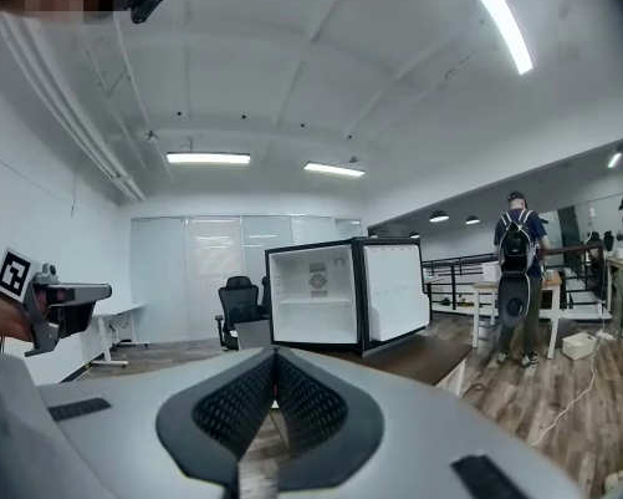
Depth comparison between point <321, 100> and point <231, 315>: which is farther?
Answer: point <321, 100>
What depth does the camera see point <124, 354> at?
Answer: 182 cm
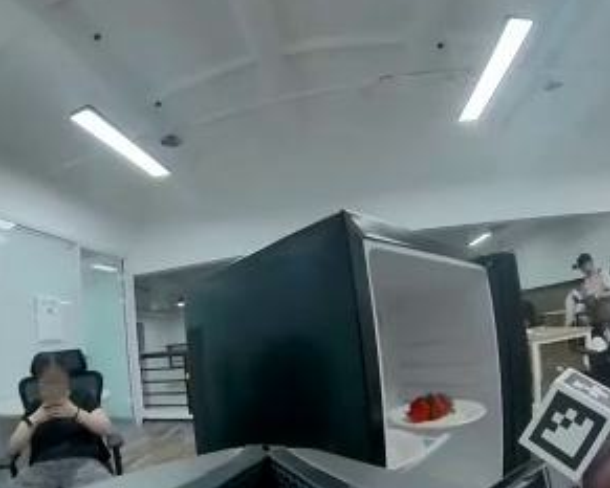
Depth comparison between point <42, 202> and point <5, 415>: which is farther?
Answer: point <42, 202>
What depth does the camera see point <541, 342> at?
Answer: 288 cm
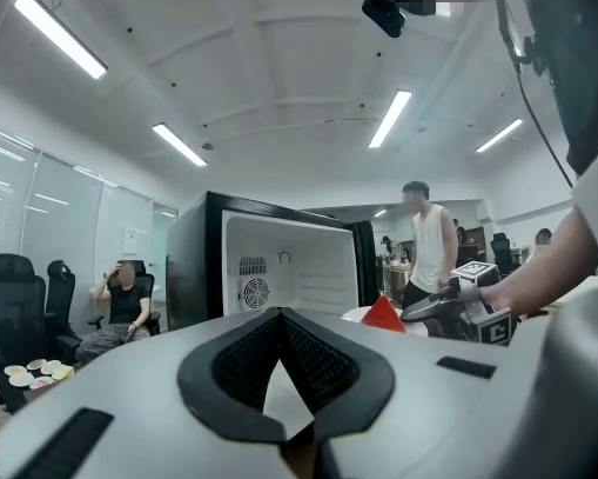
Depth comparison between point <348, 126> and point <262, 281>: which is farther?
Answer: point <348, 126>
What depth does the camera see point <261, 124> at?
Answer: 303 cm
